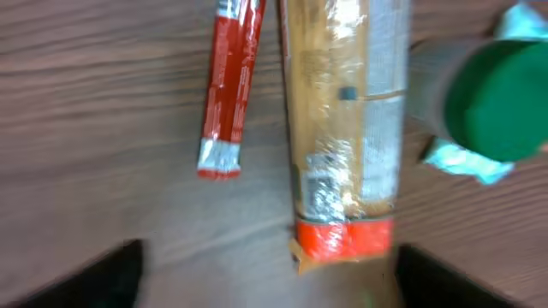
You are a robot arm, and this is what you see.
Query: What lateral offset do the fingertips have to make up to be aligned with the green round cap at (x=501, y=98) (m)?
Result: Right 0.12 m
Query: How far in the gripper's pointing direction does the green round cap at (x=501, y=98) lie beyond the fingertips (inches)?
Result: 3 in
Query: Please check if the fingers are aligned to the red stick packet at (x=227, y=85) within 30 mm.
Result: No
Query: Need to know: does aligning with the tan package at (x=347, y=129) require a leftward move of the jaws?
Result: No
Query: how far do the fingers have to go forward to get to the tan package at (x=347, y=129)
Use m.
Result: 0.11 m
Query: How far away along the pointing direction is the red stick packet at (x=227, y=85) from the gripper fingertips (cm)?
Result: 12 cm
